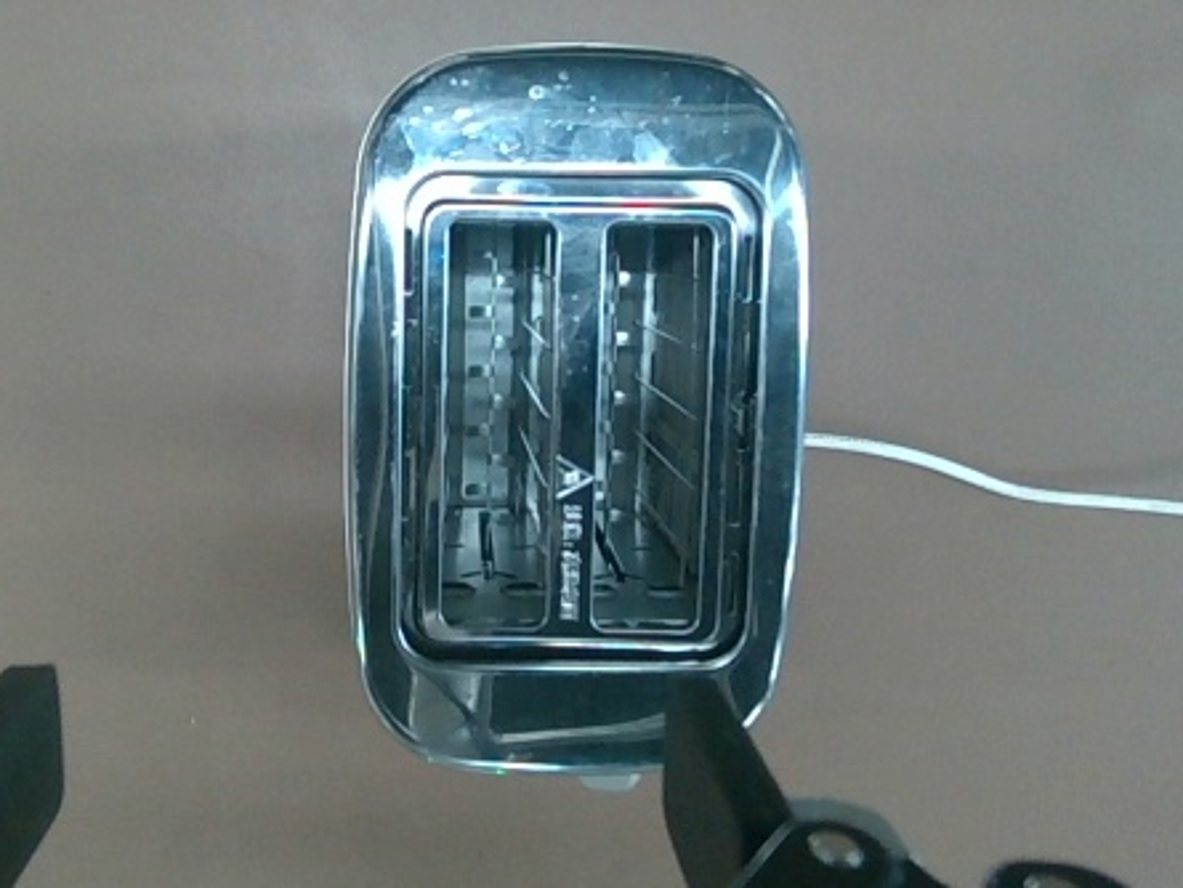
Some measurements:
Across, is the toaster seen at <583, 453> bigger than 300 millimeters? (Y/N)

N

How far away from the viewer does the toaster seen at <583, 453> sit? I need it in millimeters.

350 millimeters

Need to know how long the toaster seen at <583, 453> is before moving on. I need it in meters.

0.248 meters

